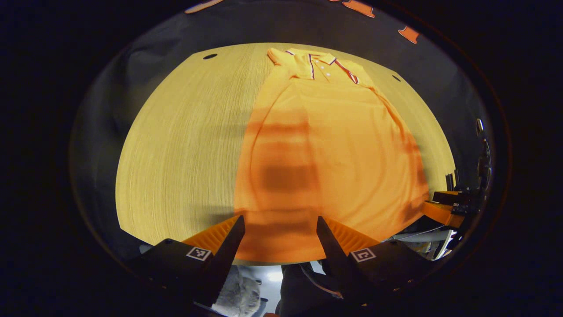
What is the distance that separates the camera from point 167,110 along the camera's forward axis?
0.23 metres

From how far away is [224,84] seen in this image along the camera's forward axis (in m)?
0.26

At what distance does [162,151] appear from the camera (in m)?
0.19
